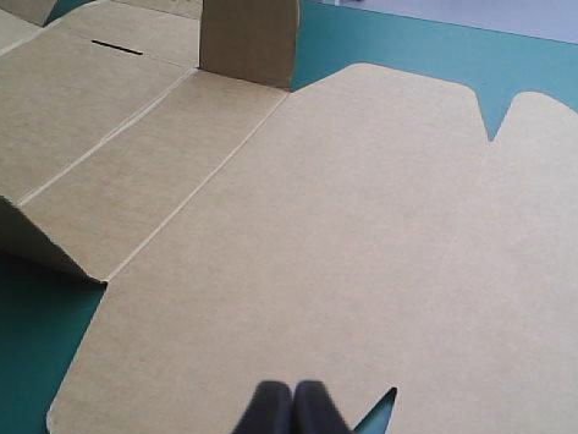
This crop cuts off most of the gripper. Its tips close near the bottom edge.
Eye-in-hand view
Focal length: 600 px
<question>The small notch located at (383, 407): how far in front of the fingers, along the direction the hand points? Round it. Tell me briefly.</question>
<answer>Approximately 0.16 meters.</answer>
<question>Say whether the arm needs to shift left or right to align with the small notch located at (383, 407). Tell me briefly.</question>
<answer>From what I can see, right.</answer>
